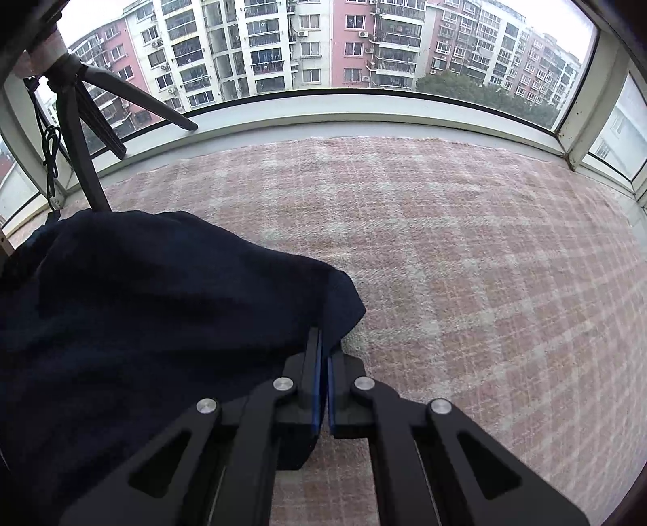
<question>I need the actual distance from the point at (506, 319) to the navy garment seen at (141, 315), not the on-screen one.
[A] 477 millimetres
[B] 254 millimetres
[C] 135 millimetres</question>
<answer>B</answer>
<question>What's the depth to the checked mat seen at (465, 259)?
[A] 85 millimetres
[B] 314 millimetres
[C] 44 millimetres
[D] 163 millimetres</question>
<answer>D</answer>
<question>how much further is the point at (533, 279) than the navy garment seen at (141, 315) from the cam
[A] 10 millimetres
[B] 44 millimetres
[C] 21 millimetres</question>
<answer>C</answer>
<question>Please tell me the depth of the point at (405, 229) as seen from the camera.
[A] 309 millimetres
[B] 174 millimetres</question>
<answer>B</answer>
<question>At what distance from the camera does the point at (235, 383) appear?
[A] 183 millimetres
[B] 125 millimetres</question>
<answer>B</answer>
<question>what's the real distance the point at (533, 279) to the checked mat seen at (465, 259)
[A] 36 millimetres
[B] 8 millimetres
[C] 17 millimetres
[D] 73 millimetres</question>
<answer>D</answer>
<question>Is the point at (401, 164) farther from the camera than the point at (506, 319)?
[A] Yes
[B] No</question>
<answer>A</answer>
